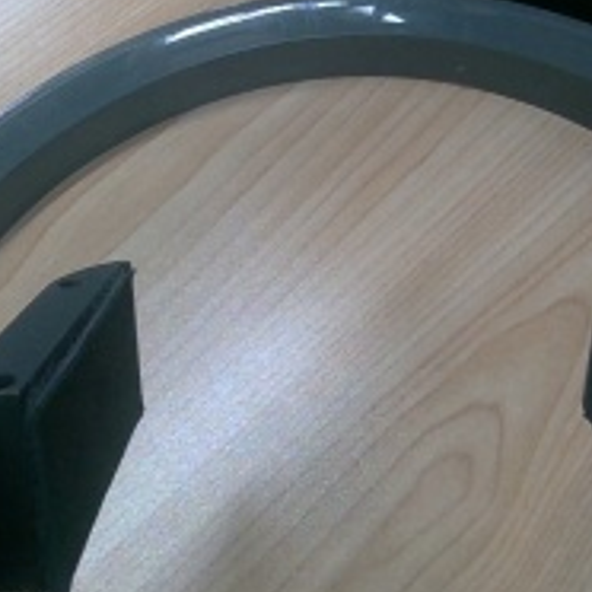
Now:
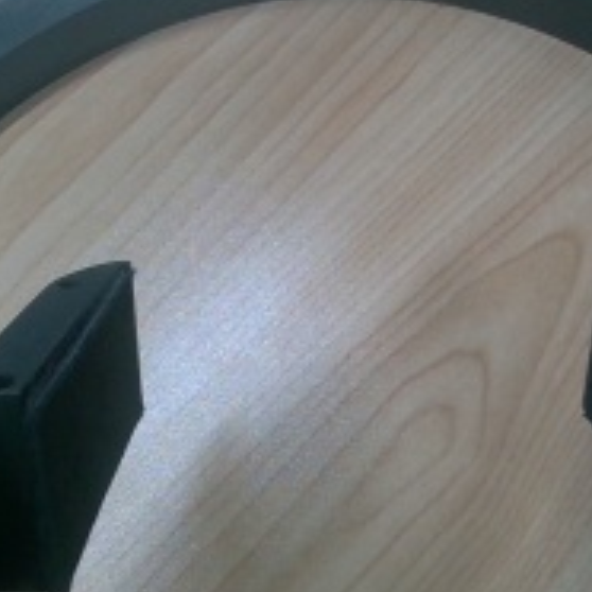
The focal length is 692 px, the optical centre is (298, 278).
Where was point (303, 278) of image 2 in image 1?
[335, 332]
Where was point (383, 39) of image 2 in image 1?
[410, 117]
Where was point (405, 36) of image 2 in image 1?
[431, 115]
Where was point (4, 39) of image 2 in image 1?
[73, 111]
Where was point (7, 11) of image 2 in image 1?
[77, 86]
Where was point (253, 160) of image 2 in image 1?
[290, 224]
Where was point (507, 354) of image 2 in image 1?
[521, 408]
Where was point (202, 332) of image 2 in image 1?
[241, 379]
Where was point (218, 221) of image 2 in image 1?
[258, 278]
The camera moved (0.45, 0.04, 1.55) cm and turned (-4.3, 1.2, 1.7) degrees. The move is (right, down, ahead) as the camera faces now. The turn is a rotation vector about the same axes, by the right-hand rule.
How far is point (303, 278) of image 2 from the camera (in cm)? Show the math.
Same point in image 1: (335, 332)
Lens distortion: small
Corrected for the turn = (335, 332) rotated by (4.3, -1.2, -1.7) degrees = (321, 279)
Shift in x = 321 − 303 = 18 px
Pixels from centre = 321 − 298 = 23 px
Depth = (focal length × move right − pixels from centre × move ahead) ÷ shift = (692 × 0.45 − 23 × 1.55) ÷ 18 = (311.4 − 35.65) ÷ 18 = 275.75 ÷ 18 = 15.3 cm
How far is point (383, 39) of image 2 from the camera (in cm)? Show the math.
Same point in image 1: (410, 117)
Lens distortion: small
Corrected for the turn = (410, 117) rotated by (4.3, -1.2, -1.7) degrees = (392, 59)
Shift in y = 59 − 39 = 20 px
Pixels from centre = 59 − 278 = -219 px
Depth = (focal length × move down − pixels from centre × move ahead) ÷ shift = (692 × 0.04 − (-219) × 1.55) ÷ 20 = (27.68 − (-339.45)) ÷ 20 = 367.13 ÷ 20 = 18.4 cm
